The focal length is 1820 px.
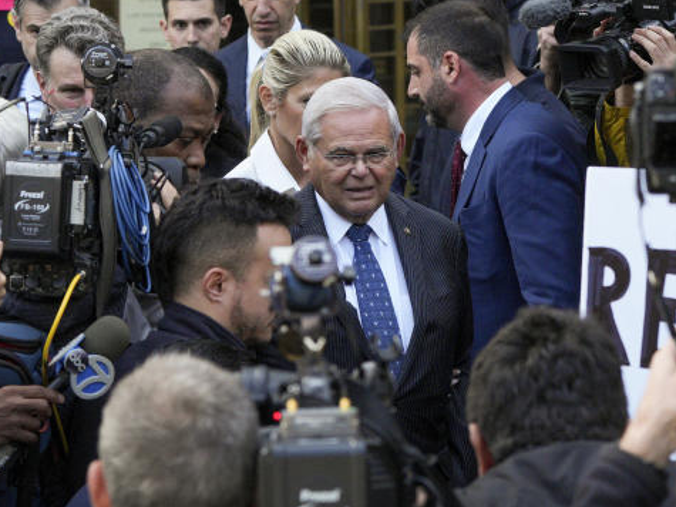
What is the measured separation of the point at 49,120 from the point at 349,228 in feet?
3.23

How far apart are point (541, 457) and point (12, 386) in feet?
5.56

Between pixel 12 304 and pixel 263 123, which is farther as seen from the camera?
pixel 263 123

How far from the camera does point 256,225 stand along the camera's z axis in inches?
170

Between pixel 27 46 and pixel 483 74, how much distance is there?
77.8 inches

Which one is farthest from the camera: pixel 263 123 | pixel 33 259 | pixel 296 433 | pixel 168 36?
pixel 168 36

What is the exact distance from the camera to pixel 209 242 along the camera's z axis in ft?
14.1

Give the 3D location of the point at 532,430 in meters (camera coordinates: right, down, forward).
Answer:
(0.32, 0.29, 2.94)

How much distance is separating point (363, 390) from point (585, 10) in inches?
126

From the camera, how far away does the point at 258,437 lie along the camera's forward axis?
2659mm

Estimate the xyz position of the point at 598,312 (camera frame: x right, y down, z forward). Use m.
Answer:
(0.64, 0.15, 4.48)

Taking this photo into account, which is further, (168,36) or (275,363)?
(168,36)

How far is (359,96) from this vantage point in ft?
15.9

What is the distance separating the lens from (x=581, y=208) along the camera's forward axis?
5300 millimetres

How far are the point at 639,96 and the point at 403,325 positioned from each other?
2.00 m

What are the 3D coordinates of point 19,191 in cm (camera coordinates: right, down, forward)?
(-70, -14, 403)

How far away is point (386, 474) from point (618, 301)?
6.70 feet

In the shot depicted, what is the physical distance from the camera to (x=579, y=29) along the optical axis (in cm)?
574

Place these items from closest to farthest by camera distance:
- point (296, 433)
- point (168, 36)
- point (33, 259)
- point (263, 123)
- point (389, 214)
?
point (296, 433)
point (33, 259)
point (389, 214)
point (263, 123)
point (168, 36)

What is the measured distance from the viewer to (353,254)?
191 inches

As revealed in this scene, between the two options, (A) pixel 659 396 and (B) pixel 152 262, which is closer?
(A) pixel 659 396

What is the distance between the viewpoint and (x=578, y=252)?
17.0 ft

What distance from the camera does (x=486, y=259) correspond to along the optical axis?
524 centimetres
